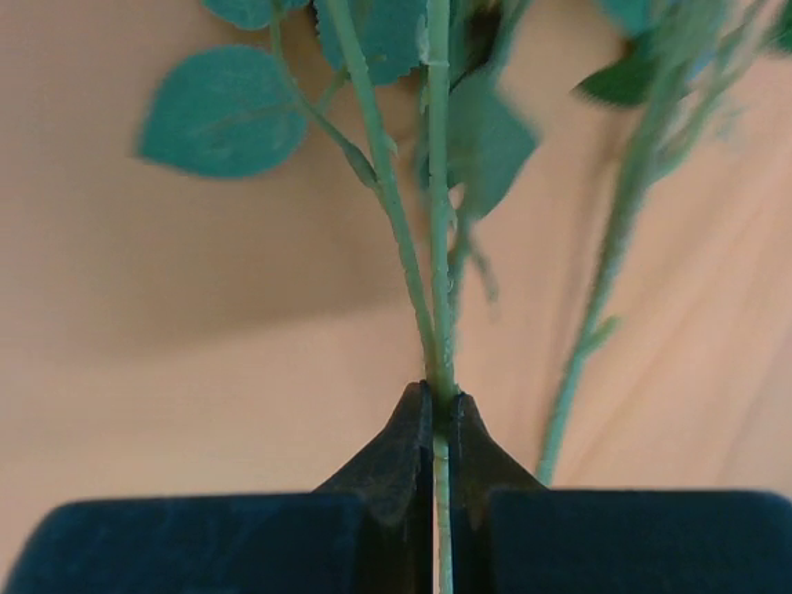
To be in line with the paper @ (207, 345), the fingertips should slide 6.2 centimetres to the left.
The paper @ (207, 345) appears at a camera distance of 14.4 centimetres.
